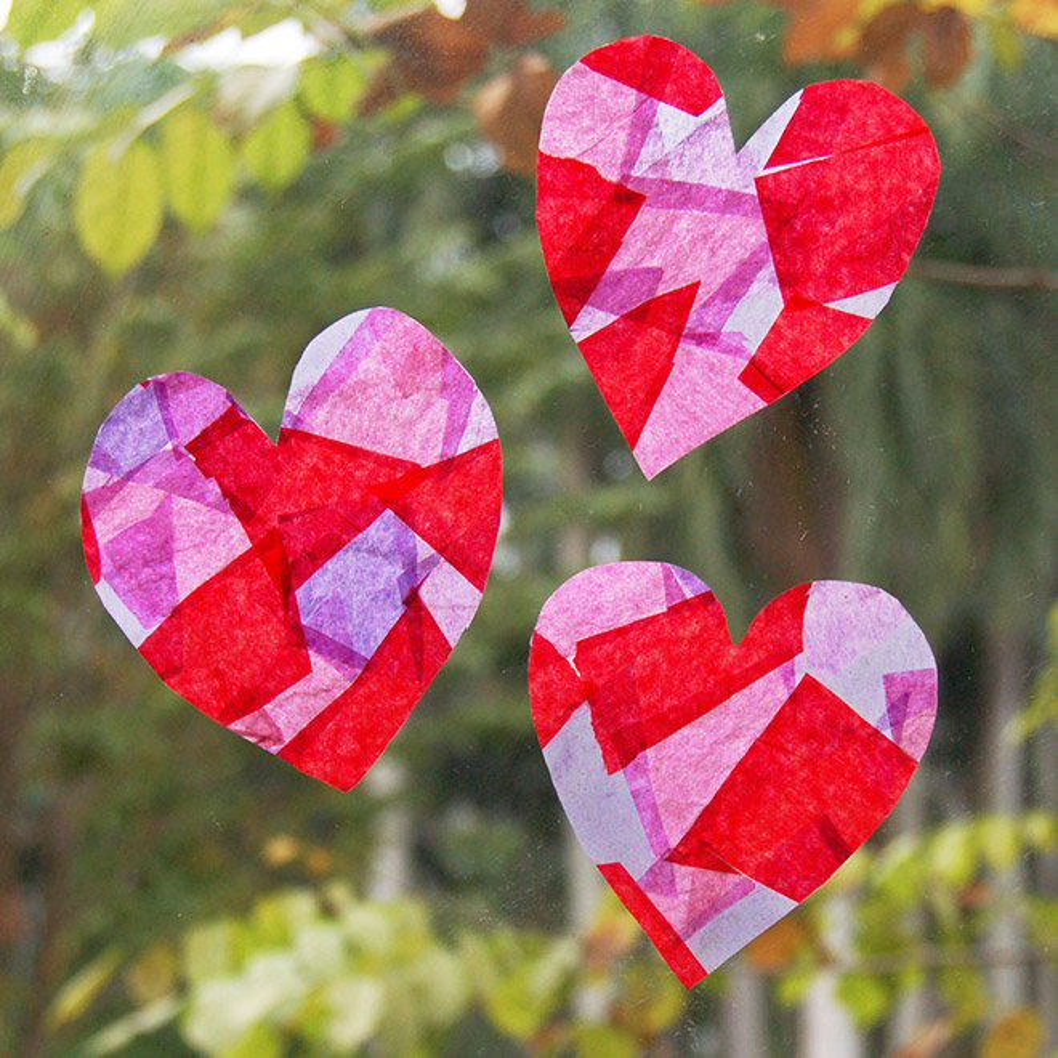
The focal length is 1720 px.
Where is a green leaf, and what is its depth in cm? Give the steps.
Location: (119, 205)
Endpoints: (113, 274), (133, 143)
Size in the image = sqrt((133 - 113)^2 + (274 - 143)^2) = 133 px
Actual size ≈ 5.6 cm
Depth = focal length * actual size / size in the image = 1720 * 5.6 / 133 = 72.4 cm
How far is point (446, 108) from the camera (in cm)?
67.5
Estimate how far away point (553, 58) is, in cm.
65.0
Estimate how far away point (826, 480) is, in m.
0.616
